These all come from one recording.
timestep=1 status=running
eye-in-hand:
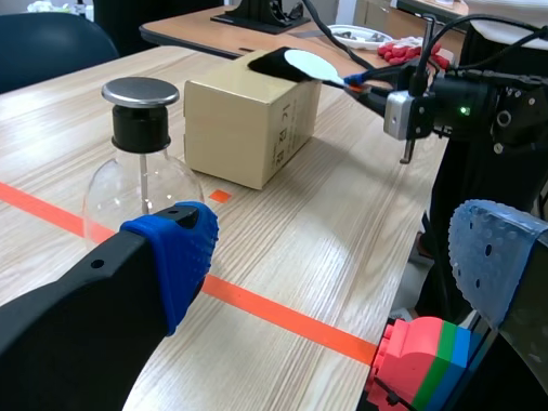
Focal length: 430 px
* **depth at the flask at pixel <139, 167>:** 31 cm
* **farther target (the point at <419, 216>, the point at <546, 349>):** the point at <419, 216>
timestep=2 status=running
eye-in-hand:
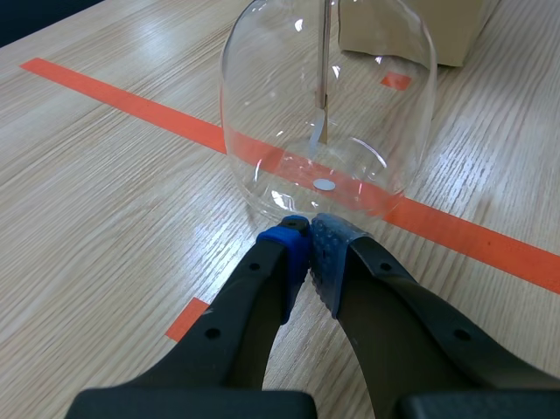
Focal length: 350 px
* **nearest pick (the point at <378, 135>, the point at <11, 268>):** the point at <11, 268>
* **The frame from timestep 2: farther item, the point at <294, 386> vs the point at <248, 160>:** the point at <248, 160>
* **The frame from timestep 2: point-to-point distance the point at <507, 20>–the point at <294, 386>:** 34 cm
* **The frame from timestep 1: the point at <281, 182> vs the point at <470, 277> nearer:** the point at <470, 277>
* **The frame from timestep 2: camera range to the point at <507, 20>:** 29 cm
